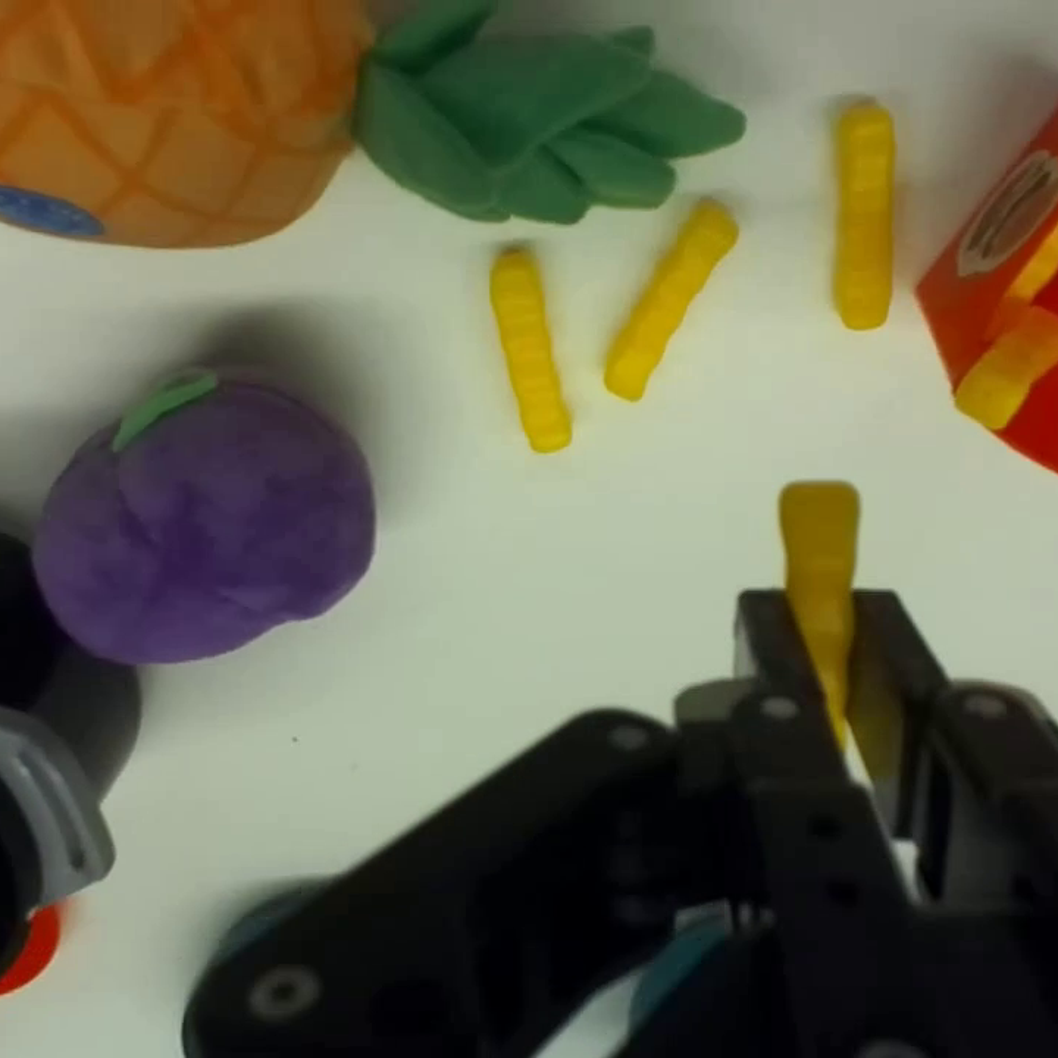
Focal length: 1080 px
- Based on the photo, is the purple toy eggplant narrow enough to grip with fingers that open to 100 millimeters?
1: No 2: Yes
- 2
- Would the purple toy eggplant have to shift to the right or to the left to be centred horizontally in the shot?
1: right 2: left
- 1
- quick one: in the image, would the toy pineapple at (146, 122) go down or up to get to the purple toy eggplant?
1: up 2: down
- 2
